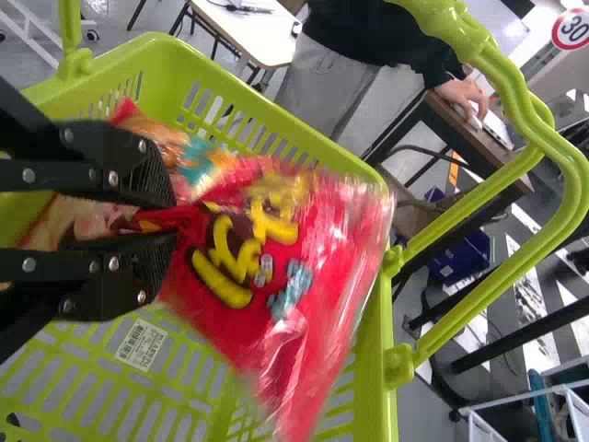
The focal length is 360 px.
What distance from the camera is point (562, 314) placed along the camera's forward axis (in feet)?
4.831

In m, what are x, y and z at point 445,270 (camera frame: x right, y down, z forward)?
(0.955, 0.334, 2.346)

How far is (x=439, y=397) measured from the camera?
1697 millimetres

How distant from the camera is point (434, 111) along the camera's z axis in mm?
871

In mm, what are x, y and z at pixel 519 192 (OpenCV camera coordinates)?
(543, -64, 886)

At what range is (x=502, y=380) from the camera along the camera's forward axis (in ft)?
6.643

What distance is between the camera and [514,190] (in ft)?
2.898

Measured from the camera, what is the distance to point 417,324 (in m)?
1.851

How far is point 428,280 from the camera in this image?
7.592 ft

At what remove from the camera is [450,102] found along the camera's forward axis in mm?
942

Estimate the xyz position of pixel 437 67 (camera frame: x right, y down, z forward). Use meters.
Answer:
(0.356, -0.388, 0.922)

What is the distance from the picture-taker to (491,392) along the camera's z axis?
1.890 m
